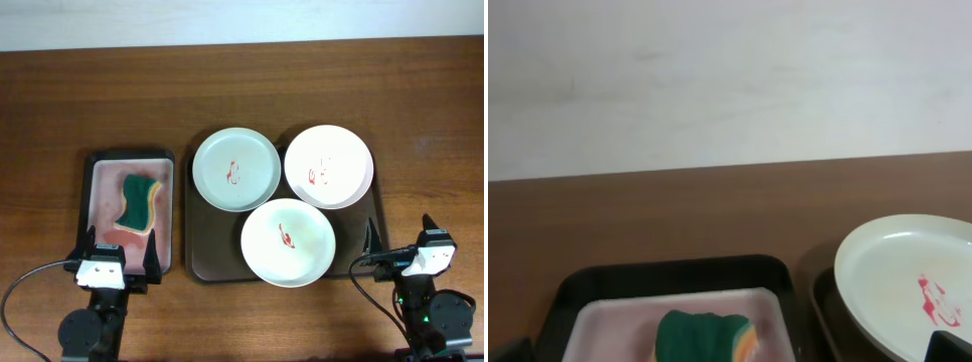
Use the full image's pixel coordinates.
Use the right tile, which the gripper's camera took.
[request] Tool tip moves 4 in along its heading. Still short of the green plate located at (x=964, y=294) afterwards? Answer in JSON.
[reply] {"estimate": true}
[request] distance left right from fingers to the green plate located at (x=964, y=294) in inches? Answer in JSON. Count right as positive.
[reply] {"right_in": 7.8}
